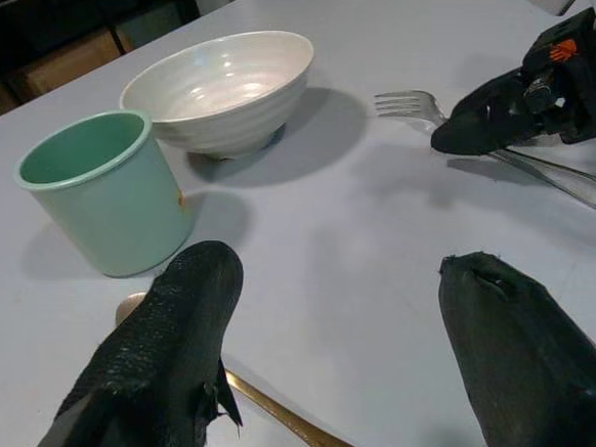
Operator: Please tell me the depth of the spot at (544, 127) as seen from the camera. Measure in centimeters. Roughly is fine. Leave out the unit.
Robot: 21
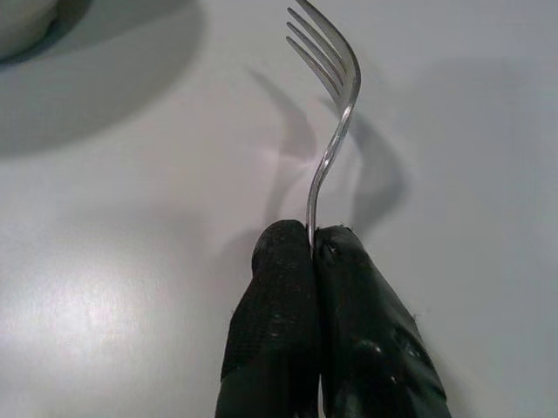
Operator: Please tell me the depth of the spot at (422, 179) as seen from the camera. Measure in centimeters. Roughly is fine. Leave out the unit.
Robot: 14
